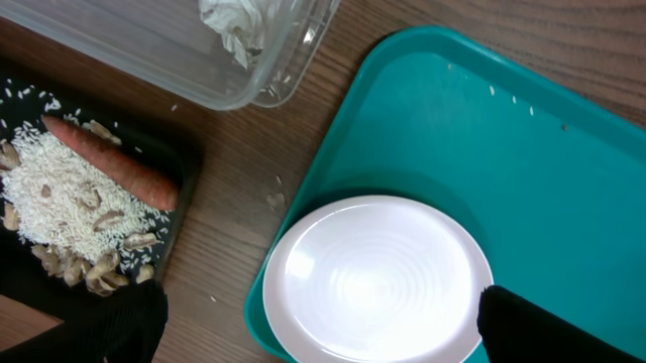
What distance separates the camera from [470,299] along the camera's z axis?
279 millimetres

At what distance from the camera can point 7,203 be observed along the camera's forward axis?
0.30 m

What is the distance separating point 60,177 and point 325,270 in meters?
0.24

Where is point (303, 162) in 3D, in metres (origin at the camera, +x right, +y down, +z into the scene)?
(-0.017, -0.016, 0.266)

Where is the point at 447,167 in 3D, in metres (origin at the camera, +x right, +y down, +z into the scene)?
(0.096, -0.012, 0.255)

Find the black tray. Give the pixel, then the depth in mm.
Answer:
(187, 165), 259 mm

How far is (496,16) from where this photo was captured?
22.5 centimetres

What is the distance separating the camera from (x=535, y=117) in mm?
239

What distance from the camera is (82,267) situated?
29.9cm

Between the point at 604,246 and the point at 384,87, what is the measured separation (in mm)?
219

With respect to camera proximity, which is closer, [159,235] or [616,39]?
[616,39]

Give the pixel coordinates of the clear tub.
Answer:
(182,75)

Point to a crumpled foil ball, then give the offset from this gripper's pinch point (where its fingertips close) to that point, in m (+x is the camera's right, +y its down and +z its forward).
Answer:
(232, 24), offset (-0.055, -0.130, 0.104)

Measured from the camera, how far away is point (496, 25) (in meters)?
0.23

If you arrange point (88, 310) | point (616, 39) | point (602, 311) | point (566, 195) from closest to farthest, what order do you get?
point (616, 39) → point (566, 195) → point (602, 311) → point (88, 310)

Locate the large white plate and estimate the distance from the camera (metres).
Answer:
(379, 277), 0.285 metres

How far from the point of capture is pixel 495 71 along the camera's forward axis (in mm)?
226

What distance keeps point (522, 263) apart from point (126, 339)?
0.29 m

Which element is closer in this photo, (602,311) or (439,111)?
(439,111)

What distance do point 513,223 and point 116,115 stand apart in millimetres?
335

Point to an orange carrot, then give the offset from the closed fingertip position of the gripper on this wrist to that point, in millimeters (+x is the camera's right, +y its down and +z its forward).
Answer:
[111, 168], offset (-167, -45, 161)

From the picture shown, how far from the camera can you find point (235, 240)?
0.956ft
